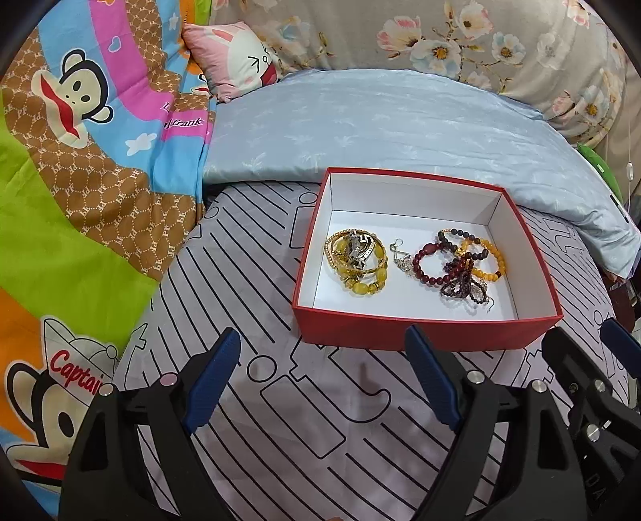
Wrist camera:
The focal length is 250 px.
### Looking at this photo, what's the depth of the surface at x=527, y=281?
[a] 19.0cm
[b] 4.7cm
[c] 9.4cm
[a] 19.0cm

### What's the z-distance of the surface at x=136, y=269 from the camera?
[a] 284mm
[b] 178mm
[a] 284mm

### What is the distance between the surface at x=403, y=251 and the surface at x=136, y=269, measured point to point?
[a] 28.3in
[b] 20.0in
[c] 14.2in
[c] 14.2in

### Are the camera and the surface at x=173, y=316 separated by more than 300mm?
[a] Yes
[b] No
[b] No

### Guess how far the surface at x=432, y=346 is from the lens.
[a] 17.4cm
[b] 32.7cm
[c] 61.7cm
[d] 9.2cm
[d] 9.2cm

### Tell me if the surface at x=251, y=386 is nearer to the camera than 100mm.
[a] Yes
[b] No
[b] No

